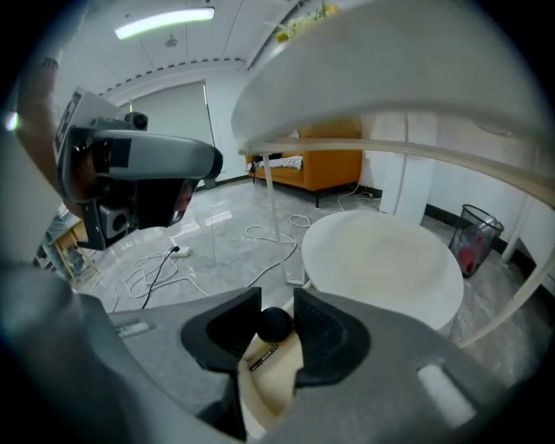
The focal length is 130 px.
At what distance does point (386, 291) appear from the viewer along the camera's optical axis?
0.603 ft

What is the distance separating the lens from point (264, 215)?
3.435ft

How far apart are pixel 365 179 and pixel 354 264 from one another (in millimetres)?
1249

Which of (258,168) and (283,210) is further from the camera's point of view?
(258,168)

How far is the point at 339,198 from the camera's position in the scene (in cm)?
119.9

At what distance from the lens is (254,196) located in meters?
1.598

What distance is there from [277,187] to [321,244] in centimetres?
160.3

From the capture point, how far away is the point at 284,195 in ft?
4.788

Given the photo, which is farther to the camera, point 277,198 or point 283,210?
point 277,198

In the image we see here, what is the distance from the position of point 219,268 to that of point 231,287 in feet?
0.470

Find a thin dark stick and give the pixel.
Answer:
(264, 357)

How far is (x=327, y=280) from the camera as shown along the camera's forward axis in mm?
234

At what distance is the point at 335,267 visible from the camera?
259 millimetres

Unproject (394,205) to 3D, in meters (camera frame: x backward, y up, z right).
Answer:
(-0.725, 0.114, 0.795)

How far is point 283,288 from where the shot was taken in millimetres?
449

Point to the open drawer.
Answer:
[264,390]

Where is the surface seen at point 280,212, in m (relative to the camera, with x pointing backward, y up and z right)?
(-1.065, 0.079, 0.015)

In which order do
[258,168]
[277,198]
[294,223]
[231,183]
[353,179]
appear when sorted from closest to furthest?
[294,223], [353,179], [277,198], [258,168], [231,183]

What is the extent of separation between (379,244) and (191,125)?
3659 millimetres
